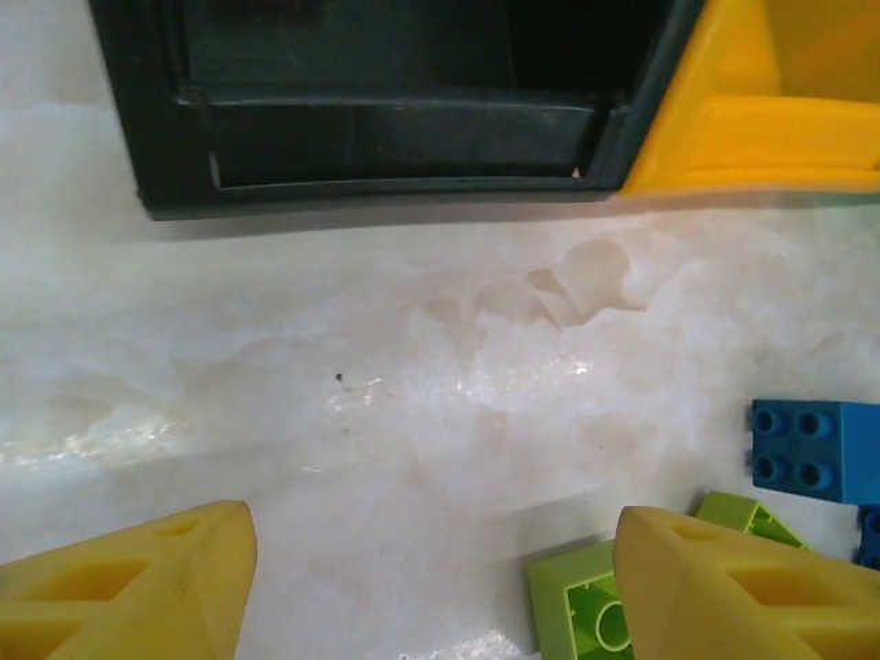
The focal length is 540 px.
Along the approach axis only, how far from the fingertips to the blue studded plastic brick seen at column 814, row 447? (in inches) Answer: ~2.8 in
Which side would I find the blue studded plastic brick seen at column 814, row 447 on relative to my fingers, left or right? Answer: Right
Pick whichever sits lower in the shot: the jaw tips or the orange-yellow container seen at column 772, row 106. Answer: The jaw tips
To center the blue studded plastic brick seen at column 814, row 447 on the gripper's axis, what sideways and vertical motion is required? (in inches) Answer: Right: 4.9 in, down: 1.5 in
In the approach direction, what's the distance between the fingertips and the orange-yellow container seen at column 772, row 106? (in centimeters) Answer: ~9.3 cm
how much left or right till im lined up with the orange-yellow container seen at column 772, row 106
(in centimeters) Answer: Right: 9.3 cm
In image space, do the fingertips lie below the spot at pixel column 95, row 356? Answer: Yes
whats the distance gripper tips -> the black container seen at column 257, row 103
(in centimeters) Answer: ~8.7 cm
